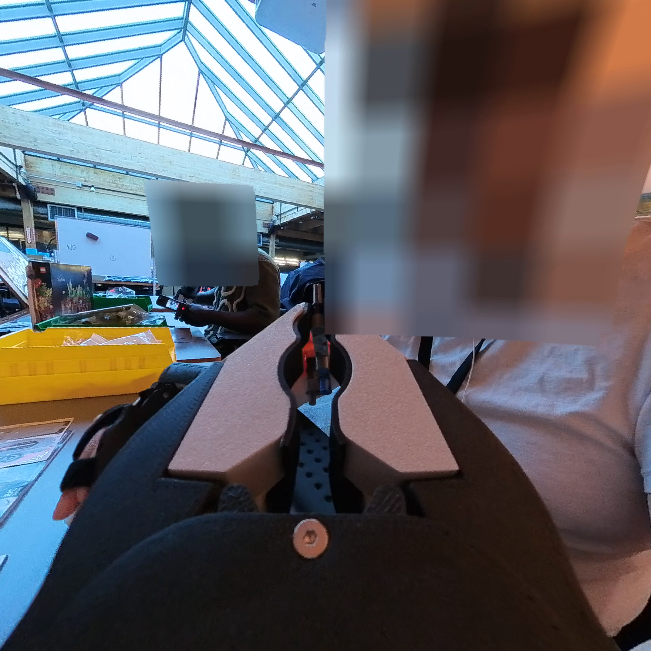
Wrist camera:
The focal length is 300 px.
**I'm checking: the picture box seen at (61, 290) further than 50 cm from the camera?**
Yep

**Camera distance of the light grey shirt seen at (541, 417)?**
27.7 cm, roughly.

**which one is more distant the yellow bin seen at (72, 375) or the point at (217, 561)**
It would be the yellow bin seen at (72, 375).

